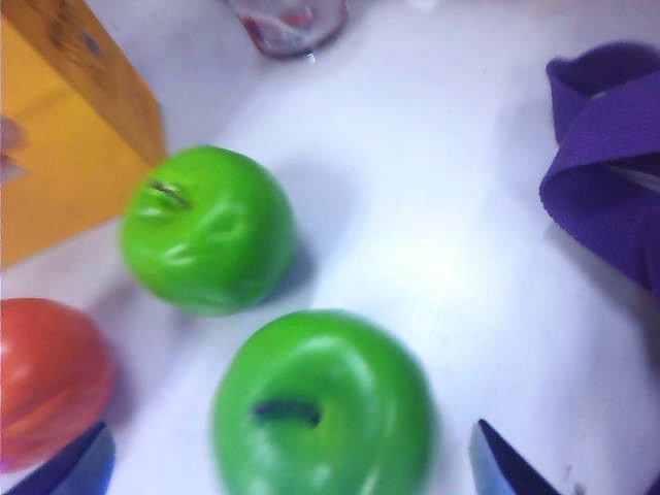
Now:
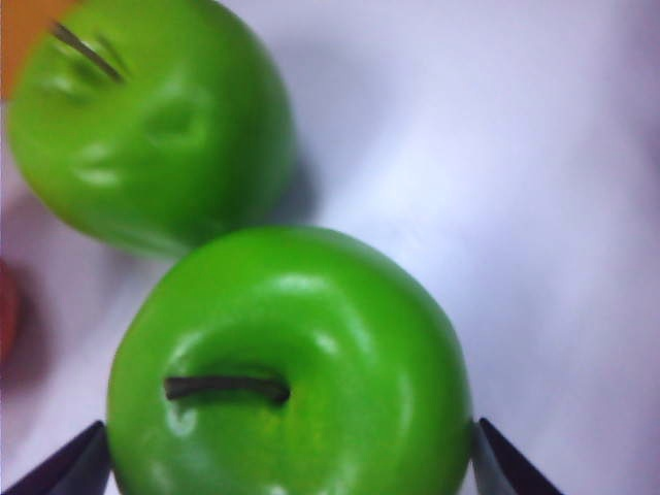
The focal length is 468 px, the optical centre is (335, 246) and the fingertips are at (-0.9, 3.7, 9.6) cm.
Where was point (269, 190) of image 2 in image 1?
[283, 259]
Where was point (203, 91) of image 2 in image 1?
[239, 205]
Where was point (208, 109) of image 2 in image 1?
[243, 215]
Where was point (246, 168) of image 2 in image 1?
[268, 246]
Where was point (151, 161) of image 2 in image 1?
[212, 248]
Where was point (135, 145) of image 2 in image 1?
[202, 241]
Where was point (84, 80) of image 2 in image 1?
[167, 208]
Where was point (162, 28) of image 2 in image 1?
[212, 174]
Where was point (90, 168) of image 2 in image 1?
[175, 258]
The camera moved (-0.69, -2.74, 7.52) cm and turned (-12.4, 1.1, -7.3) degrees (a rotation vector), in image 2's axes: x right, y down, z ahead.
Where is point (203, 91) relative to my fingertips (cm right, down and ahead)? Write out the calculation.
Match in image 1: (239, 205)
Lens distortion: small
With the camera's turn undone = (239, 205) rotated by (12.4, -1.1, 7.3) degrees = (238, 86)
Disparity in x = 238 - 203 = 35 px
Pixels from centre = 238 - 335 = -97 px
Depth = (focal length * move right - pixels from centre * move ahead) / disparity = (468 * (-0.69) - (-97) * 7.52) / 35 = (-322.92 - (-729.44)) / 35 = 406.52 / 35 = 11.6 cm
Right of the camera = (x - centre x) * depth / focal length = (203 - 335) * 11.6 / 468 = -3.3 cm
Down from the camera = (y - centre y) * depth / focal length = (91 - 246) * 11.6 / 468 = -3.8 cm
Offset = (right, down, depth) - fingertips = (-3.3, -3.8, 11.6) - (-0.9, 3.7, 9.6) = (-2.4, -7.5, 2.0) cm
Between the fingers? no
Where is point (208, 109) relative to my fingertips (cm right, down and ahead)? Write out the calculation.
Match in image 1: (243, 215)
Lens distortion: small
With the camera's turn undone = (243, 215) rotated by (12.4, -1.1, 7.3) degrees = (241, 97)
Disparity in x = 241 - 208 = 33 px
Pixels from centre = 241 - 335 = -94 px
Depth = (focal length * move right - pixels from centre * move ahead) / disparity = (468 * (-0.69) - (-94) * 7.52) / 33 = (-322.92 - (-706.88)) / 33 = 383.96 / 33 = 11.6 cm
Right of the camera = (x - centre x) * depth / focal length = (208 - 335) * 11.6 / 468 = -3.1 cm
Down from the camera = (y - centre y) * depth / focal length = (109 - 246) * 11.6 / 468 = -3.4 cm
Offset = (right, down, depth) - fingertips = (-3.1, -3.4, 11.6) - (-0.9, 3.7, 9.6) = (-2.2, -7.1, 2.0) cm
Between the fingers? no
